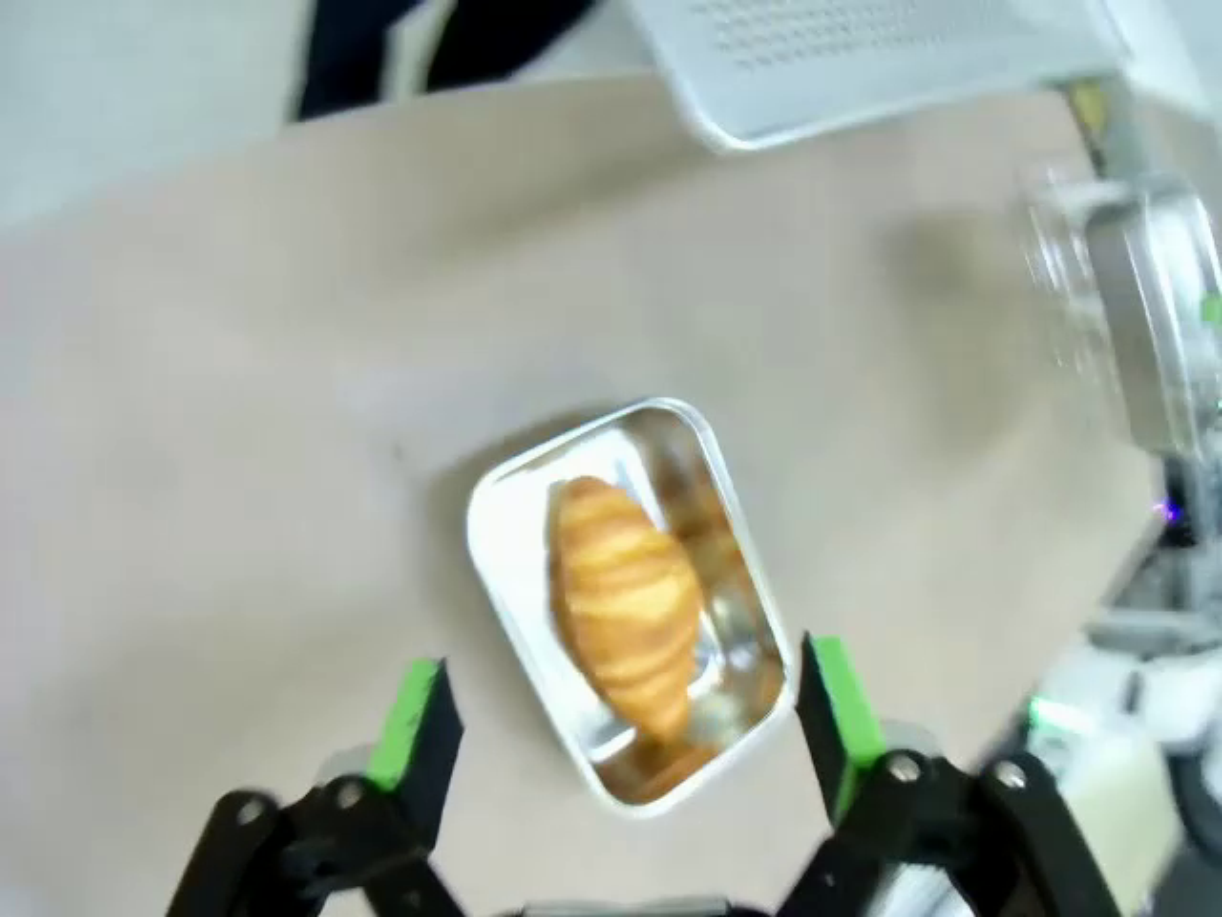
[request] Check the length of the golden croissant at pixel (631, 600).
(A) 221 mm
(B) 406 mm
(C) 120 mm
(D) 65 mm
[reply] C
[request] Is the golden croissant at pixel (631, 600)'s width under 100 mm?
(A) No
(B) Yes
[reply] B
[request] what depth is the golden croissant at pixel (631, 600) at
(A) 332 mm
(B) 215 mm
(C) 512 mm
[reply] A
